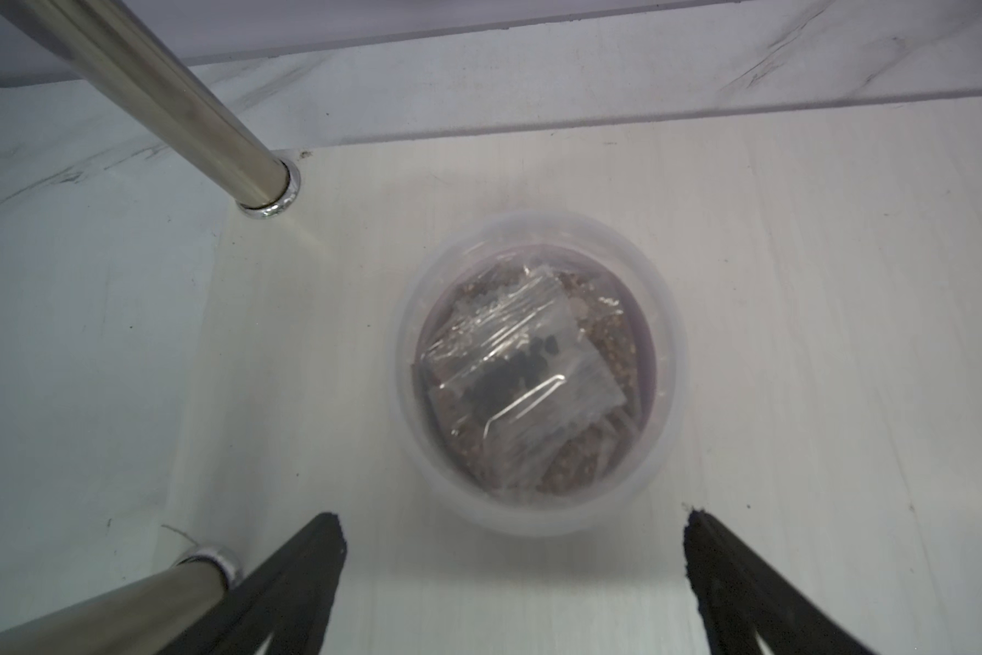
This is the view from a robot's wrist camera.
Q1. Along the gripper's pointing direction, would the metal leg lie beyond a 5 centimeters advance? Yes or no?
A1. yes

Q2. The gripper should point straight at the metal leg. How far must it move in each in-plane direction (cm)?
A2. left 11.4 / up 9.6

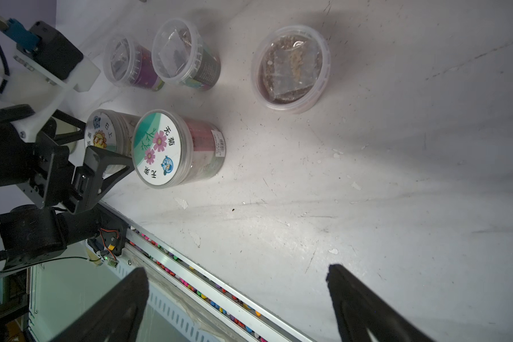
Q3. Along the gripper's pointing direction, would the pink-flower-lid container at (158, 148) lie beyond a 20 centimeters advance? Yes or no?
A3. no

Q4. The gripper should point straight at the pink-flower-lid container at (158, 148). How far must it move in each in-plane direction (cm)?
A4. left 8.7 / up 1.0

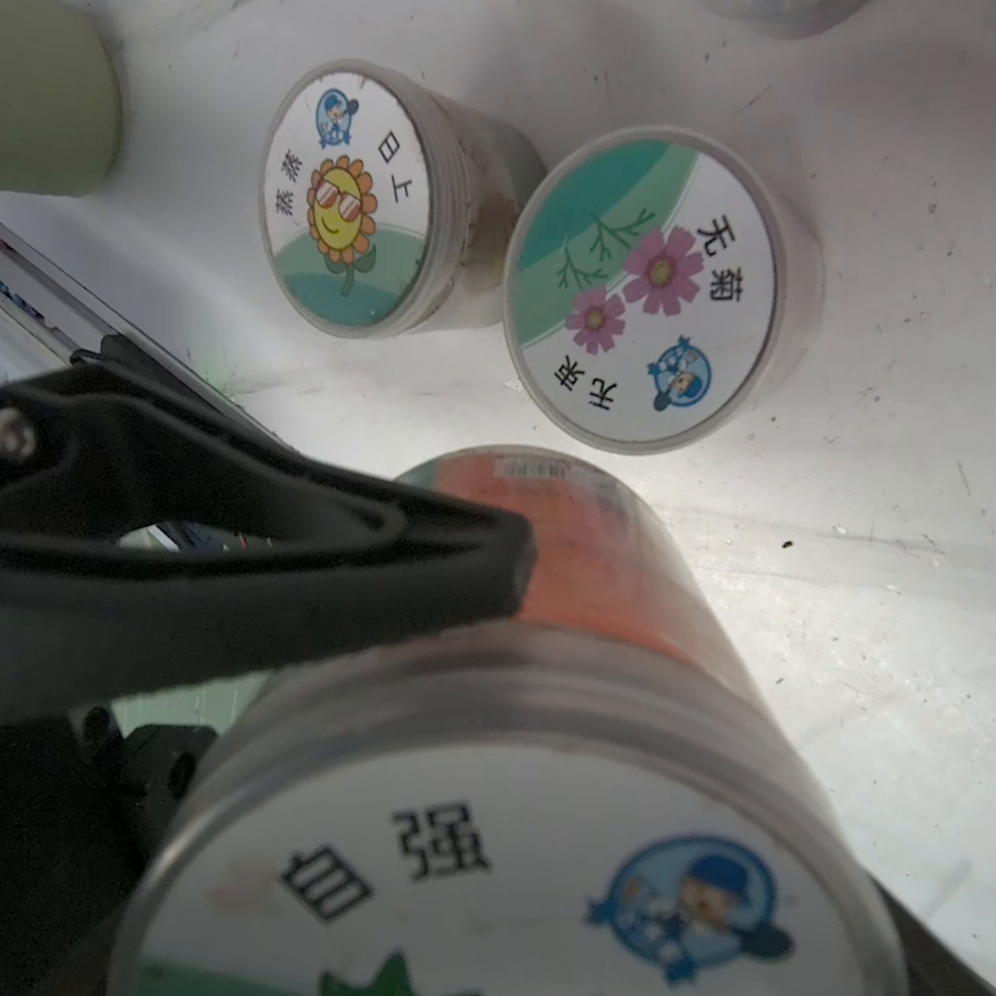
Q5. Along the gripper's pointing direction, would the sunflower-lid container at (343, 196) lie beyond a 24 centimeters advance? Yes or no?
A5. no

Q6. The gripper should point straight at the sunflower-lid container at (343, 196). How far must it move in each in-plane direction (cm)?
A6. left 5.5 / up 7.3

